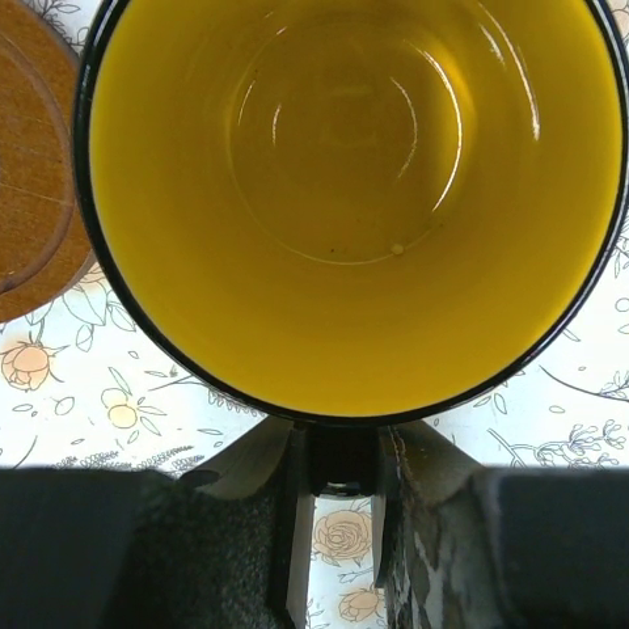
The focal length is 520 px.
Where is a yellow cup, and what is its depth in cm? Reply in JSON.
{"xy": [351, 203], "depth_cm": 14.1}
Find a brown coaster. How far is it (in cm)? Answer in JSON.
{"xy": [5, 241], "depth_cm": 16.4}
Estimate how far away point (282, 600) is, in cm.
6.7
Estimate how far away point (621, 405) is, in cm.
21.0
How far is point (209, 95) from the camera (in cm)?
11.2
